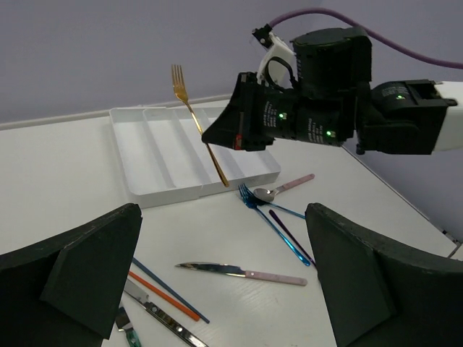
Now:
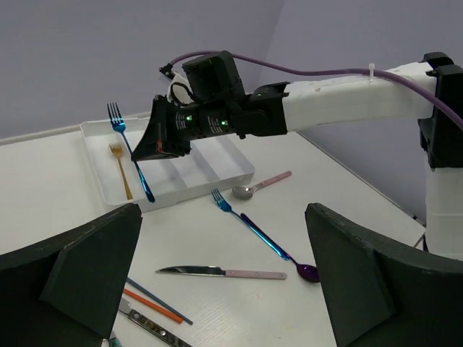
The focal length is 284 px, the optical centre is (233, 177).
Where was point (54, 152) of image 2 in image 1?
[83, 137]
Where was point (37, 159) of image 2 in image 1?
[67, 142]
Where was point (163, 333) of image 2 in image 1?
[180, 329]
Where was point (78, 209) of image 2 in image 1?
[103, 196]
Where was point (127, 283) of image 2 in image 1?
[147, 275]
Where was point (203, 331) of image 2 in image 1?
[220, 331]
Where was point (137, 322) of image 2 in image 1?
[155, 315]
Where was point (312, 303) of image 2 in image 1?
hidden
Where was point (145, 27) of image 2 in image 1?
[181, 16]
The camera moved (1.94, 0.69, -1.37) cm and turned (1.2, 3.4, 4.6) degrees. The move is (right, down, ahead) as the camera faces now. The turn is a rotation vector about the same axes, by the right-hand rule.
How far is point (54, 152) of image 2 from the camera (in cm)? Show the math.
In image 1: (83, 137)
Lens distortion: small
Corrected for the turn = (83, 137) rotated by (-1.2, -3.4, -4.6) degrees = (59, 155)
Shift in x = 59 - 54 = 5 px, too small to triangulate
Estimated depth ≈ 60.7 cm
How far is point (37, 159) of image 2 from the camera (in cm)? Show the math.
In image 1: (67, 142)
Lens distortion: small
Corrected for the turn = (67, 142) rotated by (-1.2, -3.4, -4.6) degrees = (42, 161)
Shift in x = 42 - 37 = 5 px, too small to triangulate
Estimated depth ≈ 58.2 cm
